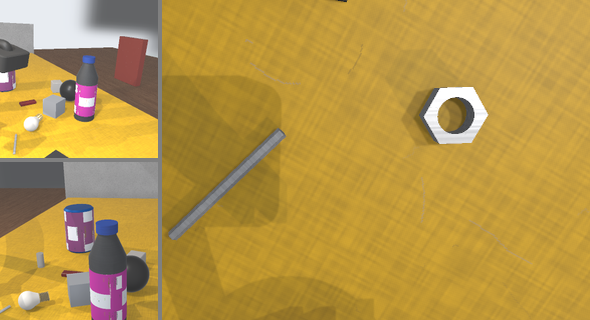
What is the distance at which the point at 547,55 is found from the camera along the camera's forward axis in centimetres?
17.4

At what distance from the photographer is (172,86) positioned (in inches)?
6.46

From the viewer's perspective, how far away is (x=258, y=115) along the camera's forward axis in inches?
6.62

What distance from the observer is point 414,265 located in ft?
0.598

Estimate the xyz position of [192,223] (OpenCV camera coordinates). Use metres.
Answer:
(-0.070, 0.024, 0.170)

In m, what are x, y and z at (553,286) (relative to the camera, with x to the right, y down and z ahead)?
(0.070, 0.051, 0.188)

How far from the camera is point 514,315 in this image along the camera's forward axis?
18.9cm

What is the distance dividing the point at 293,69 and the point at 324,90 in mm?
13

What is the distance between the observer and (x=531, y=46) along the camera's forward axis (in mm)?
173

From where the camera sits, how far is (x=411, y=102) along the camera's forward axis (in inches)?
6.78

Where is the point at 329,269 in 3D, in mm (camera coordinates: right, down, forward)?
(-18, 43, 180)

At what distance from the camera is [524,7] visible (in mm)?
170

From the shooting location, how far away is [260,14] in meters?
0.163
